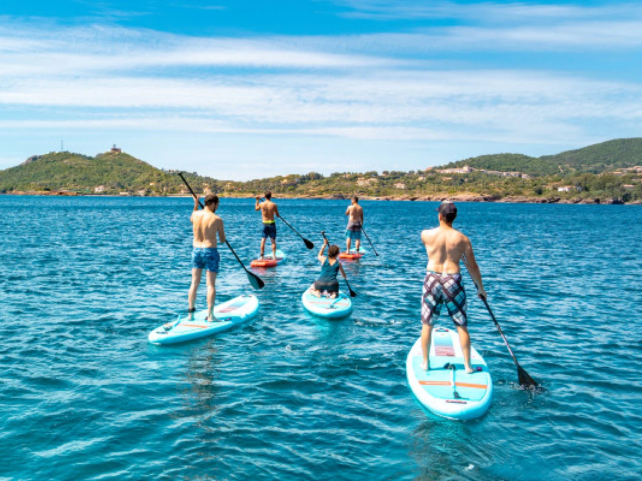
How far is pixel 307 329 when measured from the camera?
1422 cm

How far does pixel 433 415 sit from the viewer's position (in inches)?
349

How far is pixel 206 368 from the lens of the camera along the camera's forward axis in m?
10.9

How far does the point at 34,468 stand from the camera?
6.96 meters

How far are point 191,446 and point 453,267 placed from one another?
198 inches

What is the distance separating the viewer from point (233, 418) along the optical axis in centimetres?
871

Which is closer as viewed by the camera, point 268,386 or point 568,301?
point 268,386

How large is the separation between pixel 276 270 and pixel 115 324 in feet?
35.7

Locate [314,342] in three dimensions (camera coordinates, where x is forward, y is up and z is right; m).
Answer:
(13.05, -2.50, -0.15)

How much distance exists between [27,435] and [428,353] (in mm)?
6715

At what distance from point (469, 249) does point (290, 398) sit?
4.10 metres

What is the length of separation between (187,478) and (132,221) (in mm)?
71148

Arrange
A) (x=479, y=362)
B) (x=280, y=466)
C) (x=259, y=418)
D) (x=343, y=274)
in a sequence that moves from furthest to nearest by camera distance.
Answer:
(x=343, y=274) → (x=479, y=362) → (x=259, y=418) → (x=280, y=466)

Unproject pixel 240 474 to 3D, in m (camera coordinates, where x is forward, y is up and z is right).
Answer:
(7.05, -3.10, -1.06)

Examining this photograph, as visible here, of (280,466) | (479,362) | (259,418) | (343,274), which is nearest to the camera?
(280,466)

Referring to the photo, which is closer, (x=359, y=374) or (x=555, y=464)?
(x=555, y=464)

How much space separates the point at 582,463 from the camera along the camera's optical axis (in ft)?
25.2

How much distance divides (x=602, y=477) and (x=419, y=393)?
2.92 metres

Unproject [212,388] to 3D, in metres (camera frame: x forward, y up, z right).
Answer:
(9.87, -2.76, -2.03)

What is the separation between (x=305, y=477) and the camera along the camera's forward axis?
23.0 feet

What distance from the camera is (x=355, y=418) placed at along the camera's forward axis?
29.0ft

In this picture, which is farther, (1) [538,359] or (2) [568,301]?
(2) [568,301]

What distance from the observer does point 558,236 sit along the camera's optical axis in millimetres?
53251
